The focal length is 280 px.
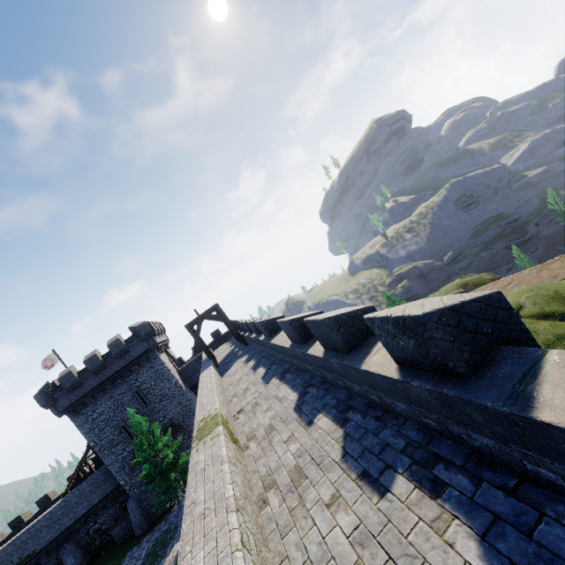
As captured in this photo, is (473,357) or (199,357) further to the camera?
(199,357)

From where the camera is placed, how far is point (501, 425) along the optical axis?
294 cm

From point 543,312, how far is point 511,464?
92.3 feet

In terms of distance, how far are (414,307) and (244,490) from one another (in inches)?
181

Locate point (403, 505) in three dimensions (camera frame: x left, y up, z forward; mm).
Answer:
(-1591, -2944, 3730)

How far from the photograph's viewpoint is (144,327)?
30281 mm

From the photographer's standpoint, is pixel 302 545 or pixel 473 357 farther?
pixel 302 545

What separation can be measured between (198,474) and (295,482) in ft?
6.77

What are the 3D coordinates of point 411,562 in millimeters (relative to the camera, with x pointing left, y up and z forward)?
(-1424, -3087, 3111)

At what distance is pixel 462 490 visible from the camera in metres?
3.43

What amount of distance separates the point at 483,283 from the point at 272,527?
5945cm

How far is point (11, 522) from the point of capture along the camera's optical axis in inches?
1234

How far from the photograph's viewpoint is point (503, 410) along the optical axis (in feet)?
9.15

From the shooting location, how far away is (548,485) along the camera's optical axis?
292 centimetres

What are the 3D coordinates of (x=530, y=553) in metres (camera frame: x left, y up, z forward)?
(-2.27, -2.48, 2.59)

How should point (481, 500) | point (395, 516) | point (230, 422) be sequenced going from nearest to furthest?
1. point (481, 500)
2. point (395, 516)
3. point (230, 422)

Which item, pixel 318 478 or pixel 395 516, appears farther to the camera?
pixel 318 478

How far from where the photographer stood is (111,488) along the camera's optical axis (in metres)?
30.6

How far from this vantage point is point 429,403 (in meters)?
3.94

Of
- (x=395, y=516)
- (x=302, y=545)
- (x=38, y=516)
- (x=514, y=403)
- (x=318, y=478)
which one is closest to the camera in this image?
(x=514, y=403)

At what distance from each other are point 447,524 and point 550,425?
1.80m

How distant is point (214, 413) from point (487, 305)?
8060 millimetres

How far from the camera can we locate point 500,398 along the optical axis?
9.53 feet
